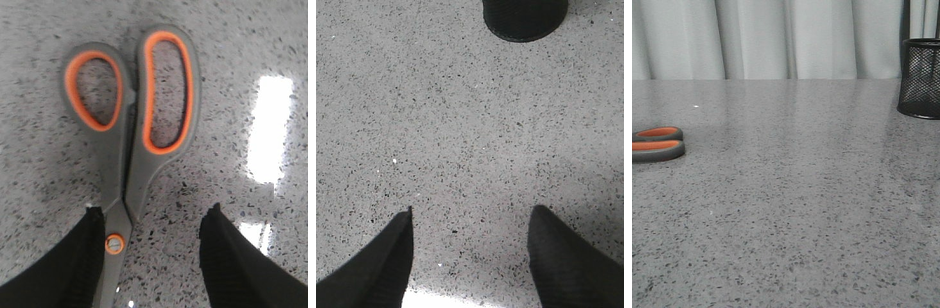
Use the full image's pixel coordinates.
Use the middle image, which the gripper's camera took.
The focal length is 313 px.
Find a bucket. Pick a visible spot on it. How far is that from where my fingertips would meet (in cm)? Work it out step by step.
Where the fingertips would meet: pixel (473, 232), depth ≈ 11.7 cm
Bucket: pixel (525, 19), depth ≈ 28.2 cm
Ahead = object depth - fingertip depth = 28.2 - 11.7 = 16.5 cm
Right of the fingertips ≈ 4.7 cm
Down from the fingertips ≈ -14.6 cm
Total distance = √(ahead² + right² + down²) = √(16.5² + 4.7² + (-14.6)²) = 22.5 cm
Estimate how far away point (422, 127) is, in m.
0.293
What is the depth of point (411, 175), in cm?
27.8
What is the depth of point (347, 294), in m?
0.066
